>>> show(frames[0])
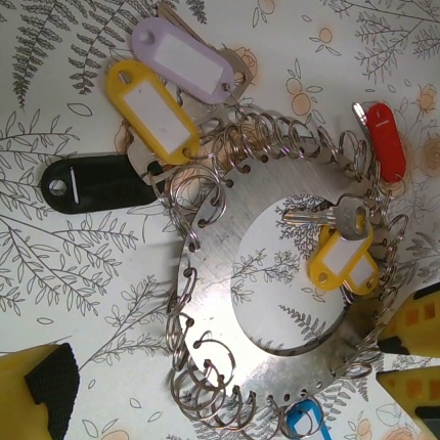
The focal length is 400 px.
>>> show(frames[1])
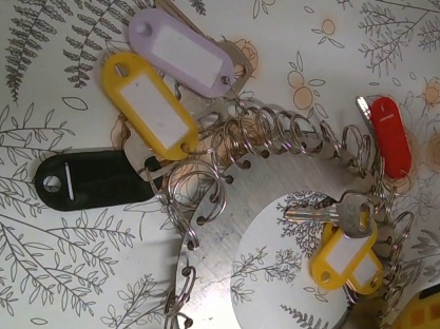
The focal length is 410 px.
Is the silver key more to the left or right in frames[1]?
right

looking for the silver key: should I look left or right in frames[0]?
right

